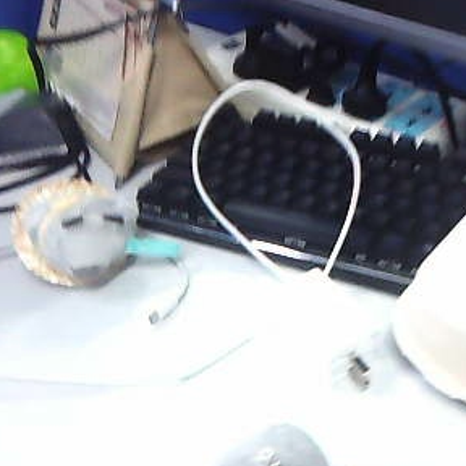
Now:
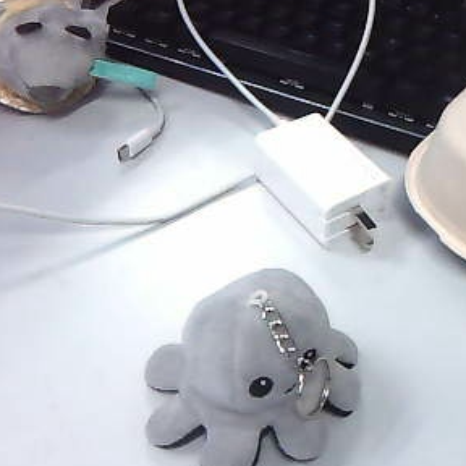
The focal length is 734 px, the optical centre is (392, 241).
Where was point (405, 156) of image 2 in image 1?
[394, 298]
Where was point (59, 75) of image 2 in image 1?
[98, 256]
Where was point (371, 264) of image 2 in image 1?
[369, 399]
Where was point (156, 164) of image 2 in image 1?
[182, 321]
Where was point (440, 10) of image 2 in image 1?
[420, 165]
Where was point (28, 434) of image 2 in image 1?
out of view
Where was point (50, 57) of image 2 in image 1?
[91, 243]
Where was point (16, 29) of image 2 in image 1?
[62, 224]
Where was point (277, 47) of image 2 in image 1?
[281, 212]
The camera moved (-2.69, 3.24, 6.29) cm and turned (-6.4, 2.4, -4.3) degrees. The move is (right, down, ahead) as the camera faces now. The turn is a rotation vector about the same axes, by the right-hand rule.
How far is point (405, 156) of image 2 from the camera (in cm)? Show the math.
Match in image 1: (394, 298)
Lens distortion: small
Without the rotation = (394, 298) rotated by (6.4, -2.4, 4.3) degrees = (362, 215)
Parallax in y = 215 - 156 = 59 px
Pixels from centre = 215 - 241 = -26 px
Depth = (focal length × move down - pixels from centre × move ahead) / parallax = (734 × 3.24 - (-26) × 6.29) / 59 = (2378.16 - (-163.54)) / 59 = 2541.7 / 59 = 43.1 cm
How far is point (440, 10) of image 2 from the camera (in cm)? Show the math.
Match in image 1: (420, 165)
Lens distortion: small
Without the rotation = (420, 165) rotated by (6.4, -2.4, 4.3) degrees = (398, 82)
Parallax in y = 82 - 10 = 72 px
Pixels from centre = 82 - 241 = -159 px
Depth = (focal length × move down - pixels from centre × move ahead) / parallax = (734 × 3.24 - (-159) × 6.29) / 72 = (2378.16 - (-1000.11)) / 72 = 3378.27 / 72 = 46.9 cm
